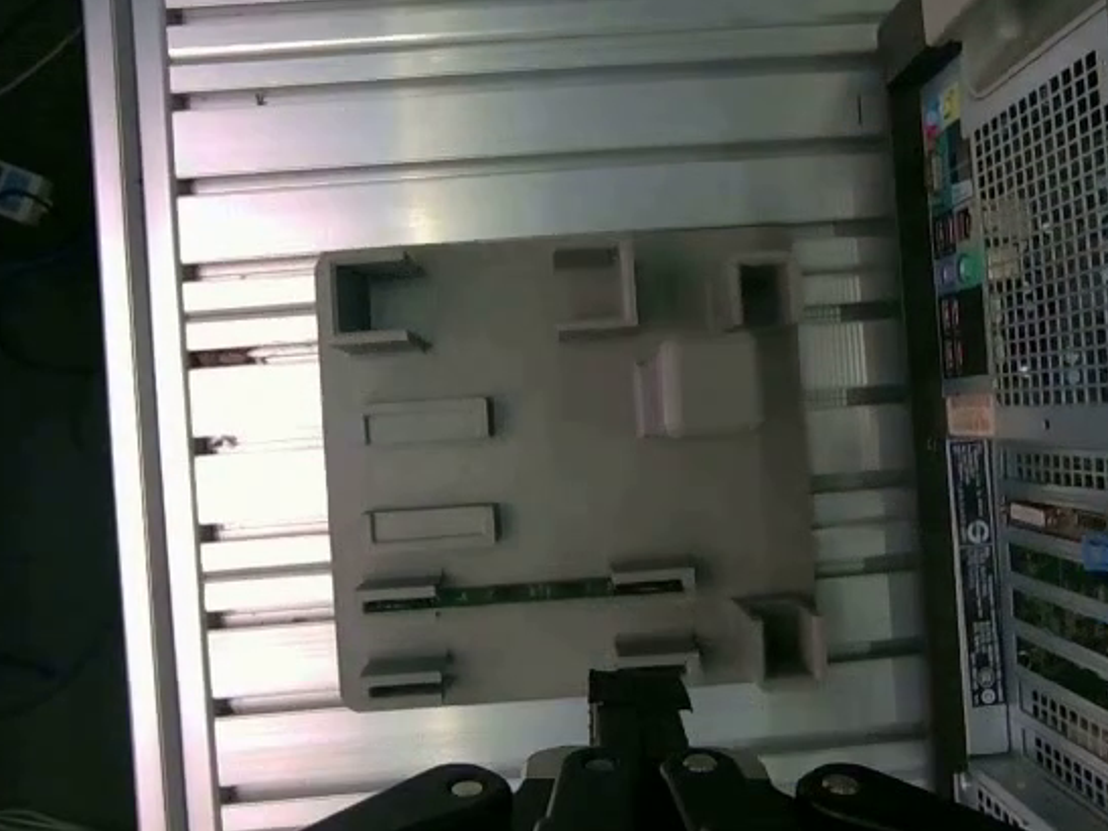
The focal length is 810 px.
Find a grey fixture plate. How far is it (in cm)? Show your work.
Pixel: (529, 337)
Edge pixels: (327, 483), (808, 449)
Size in pixels = sqrt((808 - 327)^2 + (483 - 449)^2) = 482 px
Real size: about 21.7 cm
Distance = focal length * real size / size in pixels = 810 * 21.7 / 482 = 36.5 cm
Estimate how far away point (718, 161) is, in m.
0.37
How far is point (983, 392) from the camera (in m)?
0.32
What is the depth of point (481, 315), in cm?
36.0
